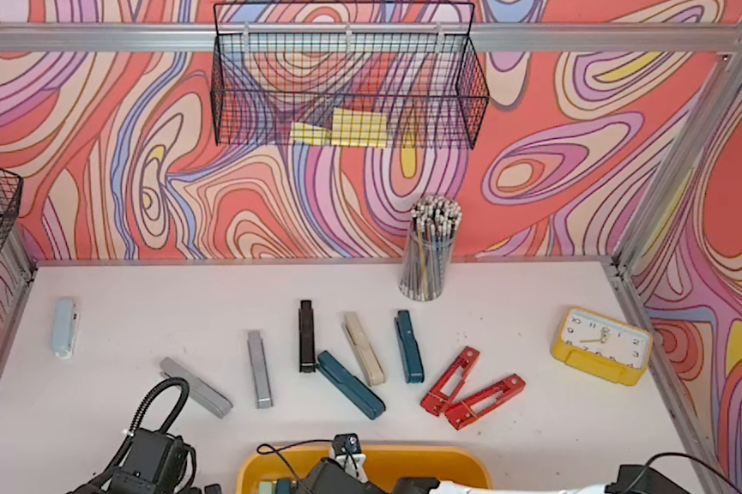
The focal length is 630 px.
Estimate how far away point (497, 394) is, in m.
1.030
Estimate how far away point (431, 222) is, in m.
1.039
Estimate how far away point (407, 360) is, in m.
1.048
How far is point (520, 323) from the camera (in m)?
1.145
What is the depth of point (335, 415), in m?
1.019
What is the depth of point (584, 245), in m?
1.263
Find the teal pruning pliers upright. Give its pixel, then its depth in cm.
(413, 370), 103.6 cm
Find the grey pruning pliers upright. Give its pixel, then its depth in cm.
(258, 361), 105.1 cm
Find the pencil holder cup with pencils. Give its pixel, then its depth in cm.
(427, 267), 111.2 cm
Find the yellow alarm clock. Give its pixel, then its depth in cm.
(590, 341), 108.0 cm
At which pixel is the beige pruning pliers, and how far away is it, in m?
(374, 369), 1.036 m
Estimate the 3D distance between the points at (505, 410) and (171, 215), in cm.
69.3
